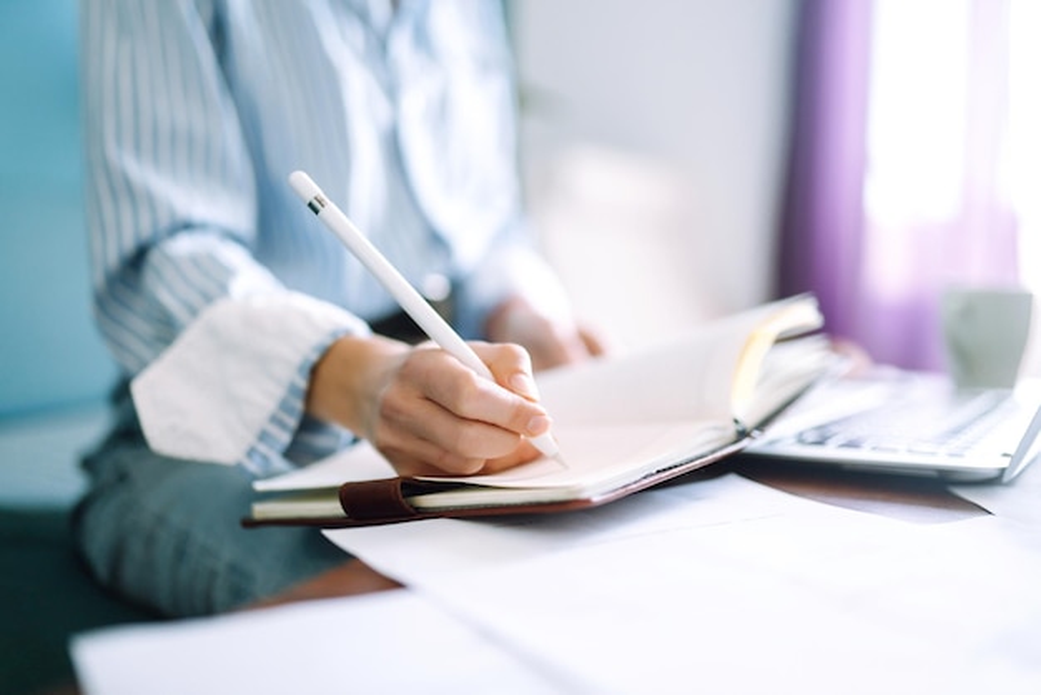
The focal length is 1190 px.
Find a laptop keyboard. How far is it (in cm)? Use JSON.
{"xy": [917, 426], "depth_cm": 61.9}
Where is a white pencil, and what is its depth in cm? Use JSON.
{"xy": [399, 288], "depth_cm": 51.9}
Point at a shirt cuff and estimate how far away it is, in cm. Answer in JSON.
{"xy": [238, 379], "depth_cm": 60.8}
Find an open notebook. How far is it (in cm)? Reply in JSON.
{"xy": [594, 426], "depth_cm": 62.0}
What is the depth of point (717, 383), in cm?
58.1
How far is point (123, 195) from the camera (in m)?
0.71
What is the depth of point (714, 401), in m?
0.57
